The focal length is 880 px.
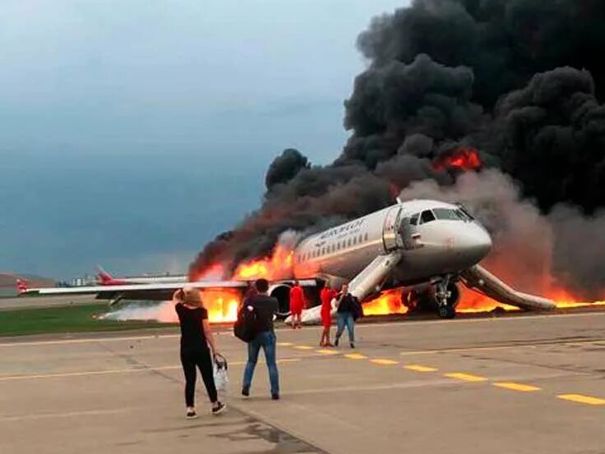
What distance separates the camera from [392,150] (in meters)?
48.2

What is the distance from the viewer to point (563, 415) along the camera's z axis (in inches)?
347

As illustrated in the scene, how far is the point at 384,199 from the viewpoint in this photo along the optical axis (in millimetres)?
40038

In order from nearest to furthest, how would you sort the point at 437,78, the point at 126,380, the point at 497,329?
1. the point at 126,380
2. the point at 497,329
3. the point at 437,78

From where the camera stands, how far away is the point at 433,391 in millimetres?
11036

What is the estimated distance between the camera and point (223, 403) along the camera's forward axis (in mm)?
10554

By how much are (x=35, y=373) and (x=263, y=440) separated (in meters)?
8.22

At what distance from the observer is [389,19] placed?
5228cm

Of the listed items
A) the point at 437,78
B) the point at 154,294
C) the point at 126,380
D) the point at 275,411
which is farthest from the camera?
the point at 437,78

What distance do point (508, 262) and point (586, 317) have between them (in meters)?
11.7

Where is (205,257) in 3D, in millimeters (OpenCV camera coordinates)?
(-5138, 1597, 46397)

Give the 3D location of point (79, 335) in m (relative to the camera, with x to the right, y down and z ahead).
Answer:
(-6.70, 3.27, 26.43)

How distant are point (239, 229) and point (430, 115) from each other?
11360 millimetres

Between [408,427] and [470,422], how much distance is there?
0.69 m

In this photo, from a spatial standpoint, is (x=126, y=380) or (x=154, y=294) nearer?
(x=126, y=380)

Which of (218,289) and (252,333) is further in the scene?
(218,289)

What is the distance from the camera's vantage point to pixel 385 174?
41602mm

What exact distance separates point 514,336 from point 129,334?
11.8 m

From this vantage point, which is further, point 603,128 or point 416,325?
point 603,128

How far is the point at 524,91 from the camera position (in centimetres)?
4296

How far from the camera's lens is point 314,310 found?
96.1 feet

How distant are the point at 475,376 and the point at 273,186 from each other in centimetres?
4251

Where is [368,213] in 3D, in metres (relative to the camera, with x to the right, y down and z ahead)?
(3.04, -0.62, 40.26)
